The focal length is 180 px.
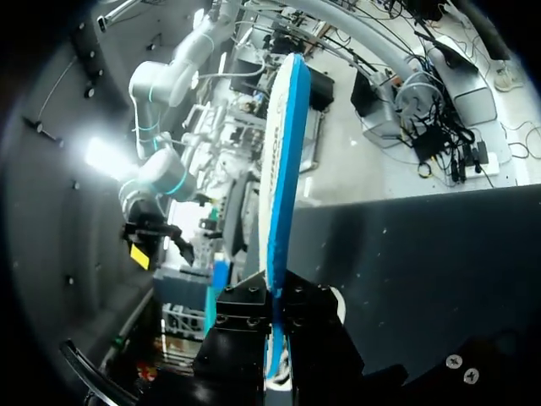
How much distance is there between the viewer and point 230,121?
1979mm

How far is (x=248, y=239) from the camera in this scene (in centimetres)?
143.2

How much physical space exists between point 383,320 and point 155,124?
26.91 inches

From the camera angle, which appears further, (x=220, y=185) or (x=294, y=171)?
(x=220, y=185)

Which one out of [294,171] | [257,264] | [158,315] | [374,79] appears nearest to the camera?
[294,171]

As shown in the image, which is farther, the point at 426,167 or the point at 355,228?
the point at 426,167

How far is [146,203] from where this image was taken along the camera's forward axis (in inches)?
12.55

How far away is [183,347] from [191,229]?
3325mm

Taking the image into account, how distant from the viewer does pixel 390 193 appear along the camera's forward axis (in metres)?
0.861

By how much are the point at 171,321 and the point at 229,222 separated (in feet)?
11.677

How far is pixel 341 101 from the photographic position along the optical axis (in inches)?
63.87

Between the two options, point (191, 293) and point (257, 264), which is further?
point (191, 293)

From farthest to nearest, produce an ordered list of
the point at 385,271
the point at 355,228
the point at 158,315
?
1. the point at 158,315
2. the point at 355,228
3. the point at 385,271

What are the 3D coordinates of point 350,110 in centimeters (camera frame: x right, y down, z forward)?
(73.0, -95.4, 144.8)

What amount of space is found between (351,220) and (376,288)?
0.110 m

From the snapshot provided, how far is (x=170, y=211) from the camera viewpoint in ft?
14.929

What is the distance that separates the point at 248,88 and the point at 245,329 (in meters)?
2.443

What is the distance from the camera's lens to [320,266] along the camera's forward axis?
29.3cm

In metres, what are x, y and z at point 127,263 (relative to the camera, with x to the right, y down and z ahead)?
(-3.518, 1.311, 2.994)

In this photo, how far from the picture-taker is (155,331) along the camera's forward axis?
9.928 feet

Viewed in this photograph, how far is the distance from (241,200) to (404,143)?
1.214m

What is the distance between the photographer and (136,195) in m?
0.313

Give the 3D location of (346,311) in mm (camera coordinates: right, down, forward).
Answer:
(99, 145, 207)
